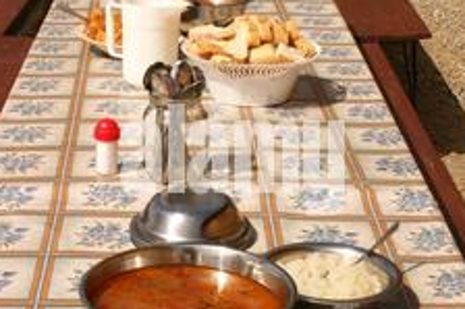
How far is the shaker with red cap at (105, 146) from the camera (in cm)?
299.8
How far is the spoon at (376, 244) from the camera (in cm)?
254.9
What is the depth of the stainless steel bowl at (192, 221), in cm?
252.3
